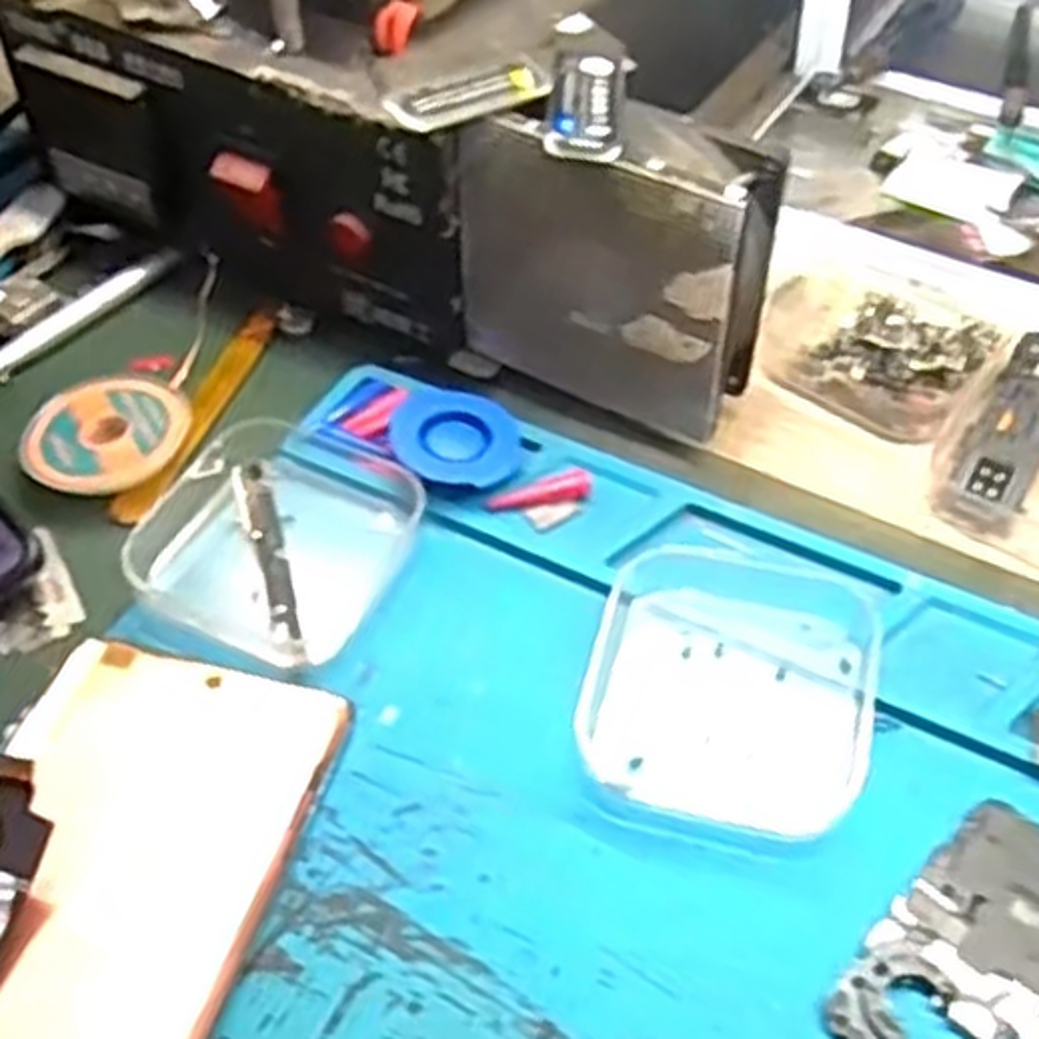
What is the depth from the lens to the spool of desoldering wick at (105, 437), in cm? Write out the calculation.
Opposite edges: (21, 435), (188, 434)
Physical span parallel to the image plane ≈ 4.6 cm
Apparent span = √((188 - 21)² + (435 - 434)²) = 167 px
Focal length ≈ 1300 px
Distance from the camera = focal length × physical span / apparent span = 1300 × 4.6 / 167 = 35.8 cm
